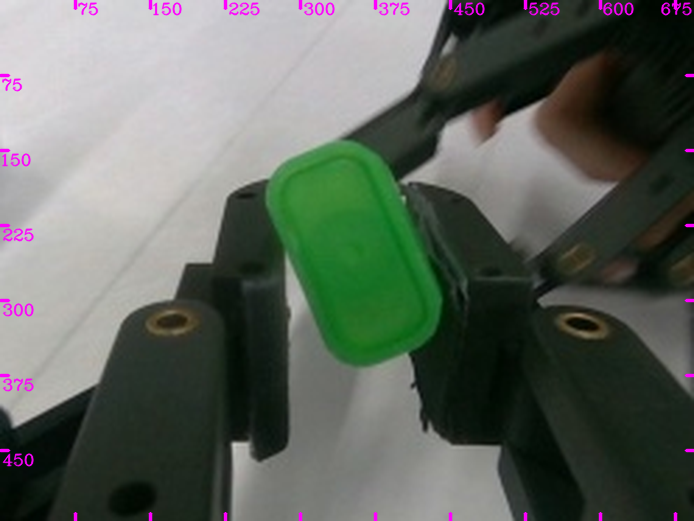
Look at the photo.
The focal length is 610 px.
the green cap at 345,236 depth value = 3.4 in
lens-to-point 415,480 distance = 7.0 in
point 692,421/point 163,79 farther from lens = Point 163,79
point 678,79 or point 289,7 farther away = Point 289,7
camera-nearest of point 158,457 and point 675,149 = Point 158,457
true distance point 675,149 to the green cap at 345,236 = 3.3 in
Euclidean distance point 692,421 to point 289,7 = 10.7 in
